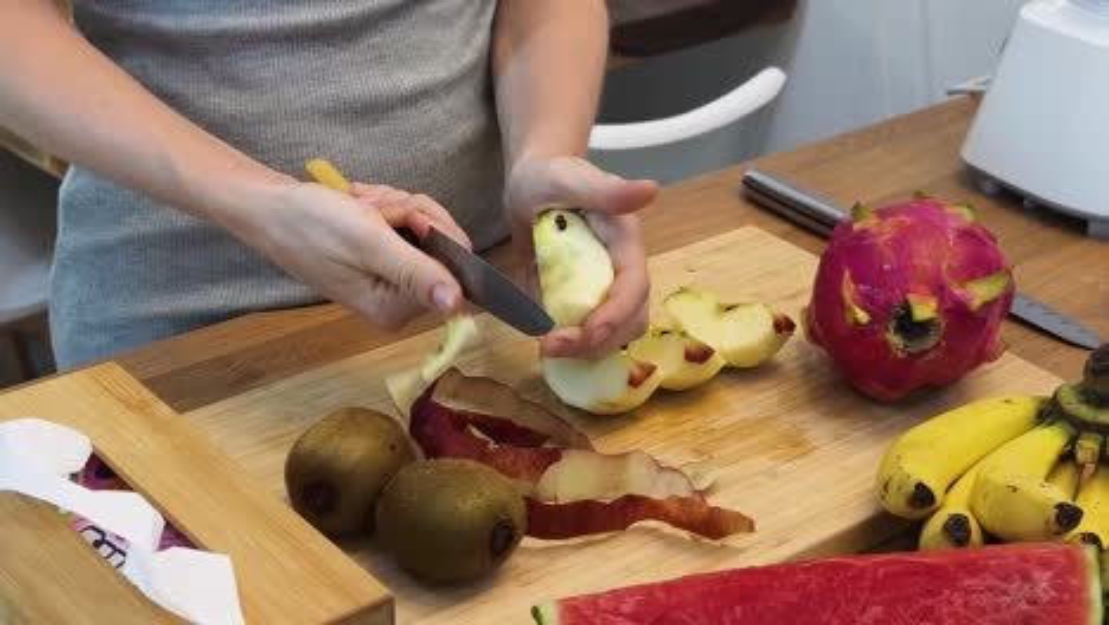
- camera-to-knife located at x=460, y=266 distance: 114.9 cm
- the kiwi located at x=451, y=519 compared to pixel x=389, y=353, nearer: The kiwi located at x=451, y=519
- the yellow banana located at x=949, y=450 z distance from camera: 110.3 cm
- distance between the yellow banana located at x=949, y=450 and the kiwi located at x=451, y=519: 23.9 cm
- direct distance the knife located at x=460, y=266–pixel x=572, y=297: 6.1 cm
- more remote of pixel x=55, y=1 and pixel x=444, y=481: Pixel x=55, y=1
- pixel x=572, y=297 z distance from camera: 117.5 cm
